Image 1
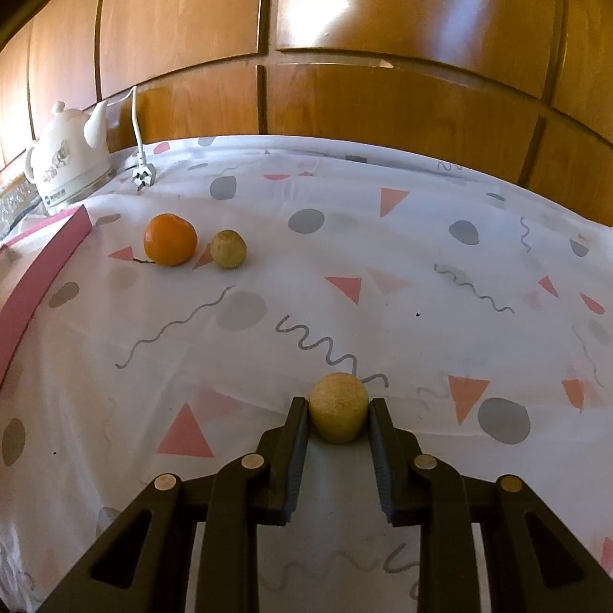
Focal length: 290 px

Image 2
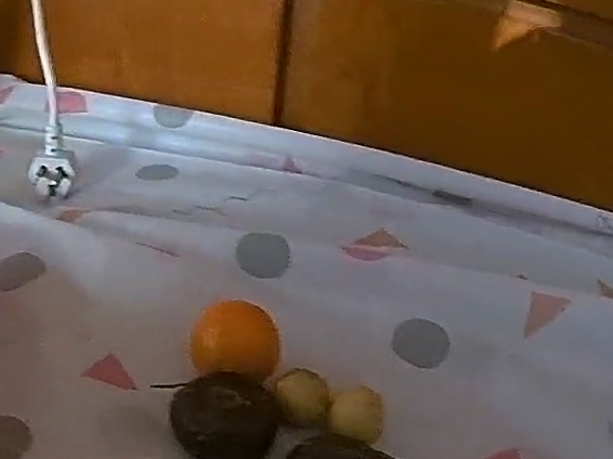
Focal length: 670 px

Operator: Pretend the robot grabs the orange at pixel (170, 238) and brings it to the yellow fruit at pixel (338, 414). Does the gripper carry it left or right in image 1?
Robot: right
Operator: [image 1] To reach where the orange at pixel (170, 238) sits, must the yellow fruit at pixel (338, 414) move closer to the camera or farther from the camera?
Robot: farther
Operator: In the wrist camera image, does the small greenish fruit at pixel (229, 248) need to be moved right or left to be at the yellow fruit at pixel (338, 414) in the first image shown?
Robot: right
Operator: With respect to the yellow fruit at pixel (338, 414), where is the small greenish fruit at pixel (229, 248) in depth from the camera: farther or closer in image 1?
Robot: farther
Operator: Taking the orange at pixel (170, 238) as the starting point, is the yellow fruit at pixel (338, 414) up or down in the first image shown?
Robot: down
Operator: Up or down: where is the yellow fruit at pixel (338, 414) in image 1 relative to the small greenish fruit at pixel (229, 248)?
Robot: down
